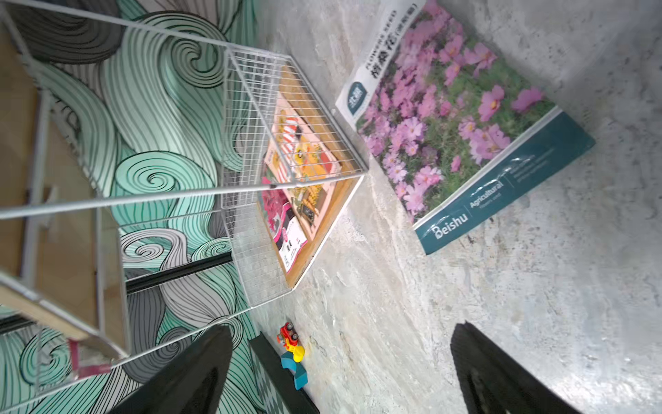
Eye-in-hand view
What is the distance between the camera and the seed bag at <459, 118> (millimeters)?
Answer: 152 mm.
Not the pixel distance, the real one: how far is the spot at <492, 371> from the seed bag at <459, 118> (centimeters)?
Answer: 13.4 cm.
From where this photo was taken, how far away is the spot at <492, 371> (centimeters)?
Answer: 6.7 cm.
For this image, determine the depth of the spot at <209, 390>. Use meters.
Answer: 0.078 m.
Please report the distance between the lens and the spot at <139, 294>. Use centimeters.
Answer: 76.7 cm.
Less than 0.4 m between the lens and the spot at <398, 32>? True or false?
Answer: True.
